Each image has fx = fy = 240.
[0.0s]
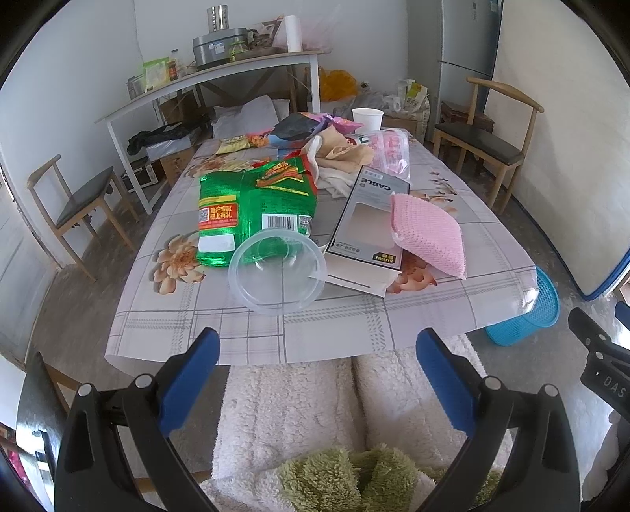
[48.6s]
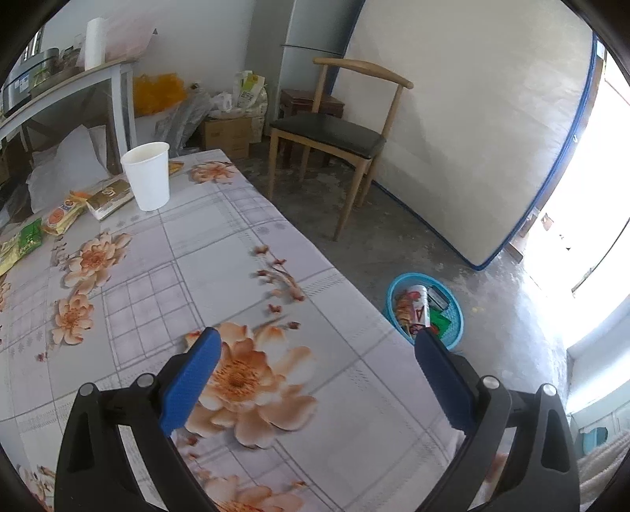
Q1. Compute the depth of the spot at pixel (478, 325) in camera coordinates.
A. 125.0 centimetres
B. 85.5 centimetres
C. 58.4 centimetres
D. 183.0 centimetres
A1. B

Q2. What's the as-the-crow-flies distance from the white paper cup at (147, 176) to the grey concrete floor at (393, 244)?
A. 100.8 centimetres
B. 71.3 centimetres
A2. A

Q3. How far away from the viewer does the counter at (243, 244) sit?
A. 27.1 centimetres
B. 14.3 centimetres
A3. A

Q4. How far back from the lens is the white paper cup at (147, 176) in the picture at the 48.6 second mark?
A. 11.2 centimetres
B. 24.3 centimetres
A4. B

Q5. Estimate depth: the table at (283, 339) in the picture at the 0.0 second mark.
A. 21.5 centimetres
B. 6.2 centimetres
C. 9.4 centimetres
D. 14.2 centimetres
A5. A

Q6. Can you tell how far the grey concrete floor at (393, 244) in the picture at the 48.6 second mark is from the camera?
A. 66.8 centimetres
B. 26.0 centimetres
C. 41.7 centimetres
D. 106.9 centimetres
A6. D

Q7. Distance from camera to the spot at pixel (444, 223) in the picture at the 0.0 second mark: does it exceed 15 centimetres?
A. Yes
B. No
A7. A

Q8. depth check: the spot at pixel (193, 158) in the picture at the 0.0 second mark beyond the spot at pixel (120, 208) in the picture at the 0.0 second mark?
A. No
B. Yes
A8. A

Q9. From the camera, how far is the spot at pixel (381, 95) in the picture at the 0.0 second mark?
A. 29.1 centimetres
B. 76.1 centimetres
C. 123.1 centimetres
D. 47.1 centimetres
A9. C

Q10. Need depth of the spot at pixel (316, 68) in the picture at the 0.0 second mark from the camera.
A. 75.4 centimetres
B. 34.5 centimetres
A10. A

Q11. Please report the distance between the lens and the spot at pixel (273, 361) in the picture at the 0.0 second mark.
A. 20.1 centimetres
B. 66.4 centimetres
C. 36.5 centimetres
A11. A

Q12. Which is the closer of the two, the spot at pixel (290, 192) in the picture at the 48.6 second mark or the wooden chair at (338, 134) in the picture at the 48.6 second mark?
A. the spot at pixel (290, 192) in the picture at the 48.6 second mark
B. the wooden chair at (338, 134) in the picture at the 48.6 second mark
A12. B

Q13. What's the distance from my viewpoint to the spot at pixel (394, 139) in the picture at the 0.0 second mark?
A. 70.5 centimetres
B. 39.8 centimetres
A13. B

